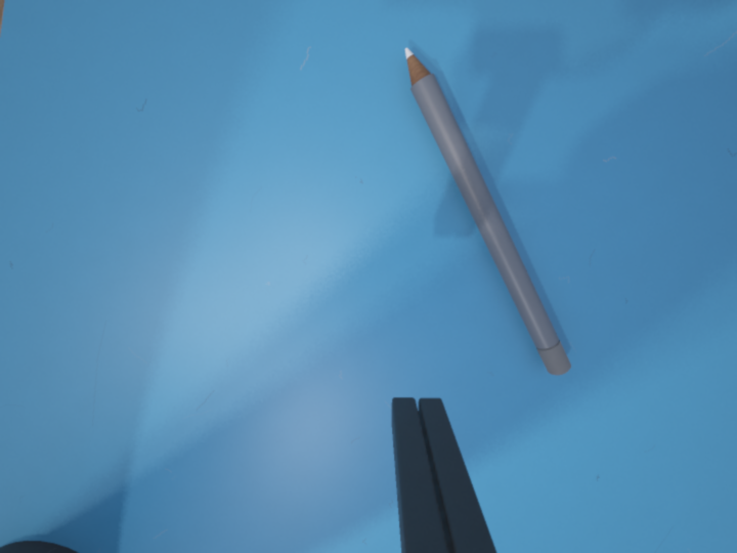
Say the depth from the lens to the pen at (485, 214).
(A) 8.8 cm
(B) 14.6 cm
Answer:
B
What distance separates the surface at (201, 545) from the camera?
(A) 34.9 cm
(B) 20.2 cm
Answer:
B
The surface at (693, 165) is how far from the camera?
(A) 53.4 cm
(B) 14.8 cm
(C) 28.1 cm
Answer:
B
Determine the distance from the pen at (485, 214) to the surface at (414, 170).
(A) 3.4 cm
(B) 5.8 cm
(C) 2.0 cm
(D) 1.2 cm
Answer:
A
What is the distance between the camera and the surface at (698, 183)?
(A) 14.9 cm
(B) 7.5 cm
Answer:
A
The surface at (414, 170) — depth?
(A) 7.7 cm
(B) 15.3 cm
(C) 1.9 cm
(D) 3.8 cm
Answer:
B
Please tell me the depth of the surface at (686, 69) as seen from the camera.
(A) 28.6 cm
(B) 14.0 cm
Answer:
B
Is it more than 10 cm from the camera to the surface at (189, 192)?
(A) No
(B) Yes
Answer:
B
